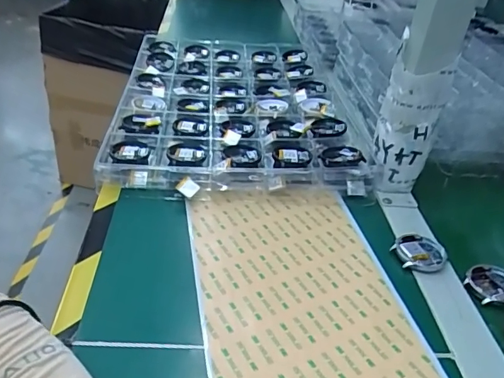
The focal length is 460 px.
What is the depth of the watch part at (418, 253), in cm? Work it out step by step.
Edges: (390, 247), (447, 258)
Physical span ≈ 5.4 cm
Span in pixels = √((447 − 390)² + (258 − 247)²) = 58 px
Depth = focal length × physical span ÷ span in pixels = 460 × 5.4 ÷ 58 = 42.8 cm
